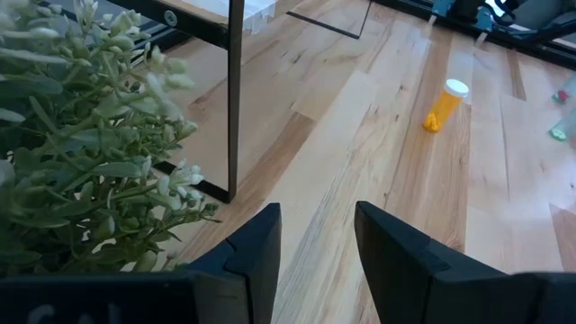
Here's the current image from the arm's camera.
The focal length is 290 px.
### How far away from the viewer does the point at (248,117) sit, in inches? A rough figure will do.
The depth is 13 in.

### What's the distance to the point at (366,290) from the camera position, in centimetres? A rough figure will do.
22 cm or so.

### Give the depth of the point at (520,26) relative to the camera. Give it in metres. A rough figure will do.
It's about 0.61 m away.

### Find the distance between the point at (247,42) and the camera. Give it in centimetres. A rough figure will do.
The camera is 43 cm from the point at (247,42).

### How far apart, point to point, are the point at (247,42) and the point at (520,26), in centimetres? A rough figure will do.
~59 cm

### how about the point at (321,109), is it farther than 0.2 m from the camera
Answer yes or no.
yes

